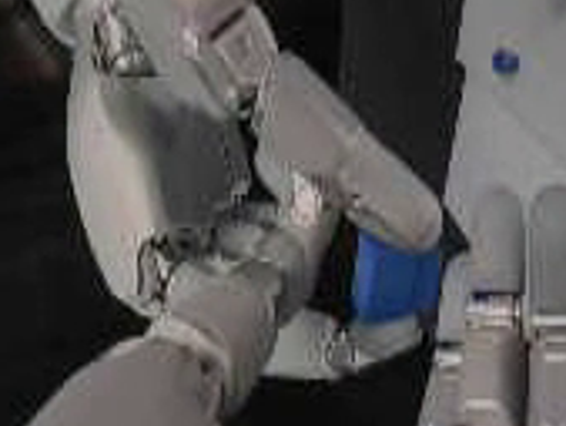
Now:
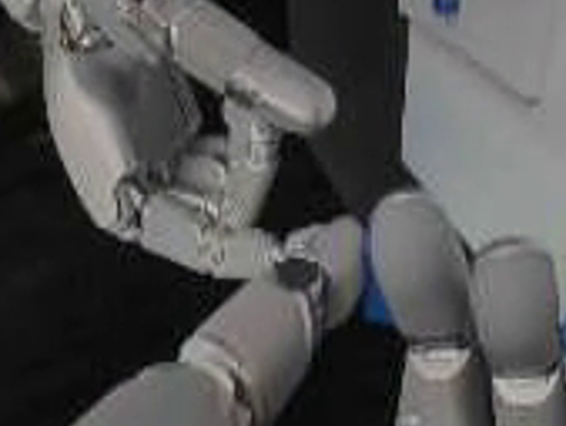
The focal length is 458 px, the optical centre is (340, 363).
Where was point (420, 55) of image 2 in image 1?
[473, 107]
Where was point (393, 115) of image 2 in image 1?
[439, 159]
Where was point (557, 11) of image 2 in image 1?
out of view
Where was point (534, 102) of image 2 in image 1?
out of view
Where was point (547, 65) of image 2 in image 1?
out of view
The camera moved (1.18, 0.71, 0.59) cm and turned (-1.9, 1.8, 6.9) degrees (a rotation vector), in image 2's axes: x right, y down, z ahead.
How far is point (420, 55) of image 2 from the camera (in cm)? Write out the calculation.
Same point in image 1: (473, 107)
Lens distortion: too large to triangulate
Estimated depth ≈ 32.2 cm
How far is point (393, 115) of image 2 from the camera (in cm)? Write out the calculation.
Same point in image 1: (439, 159)
Lens distortion: too large to triangulate
Estimated depth ≈ 40.5 cm
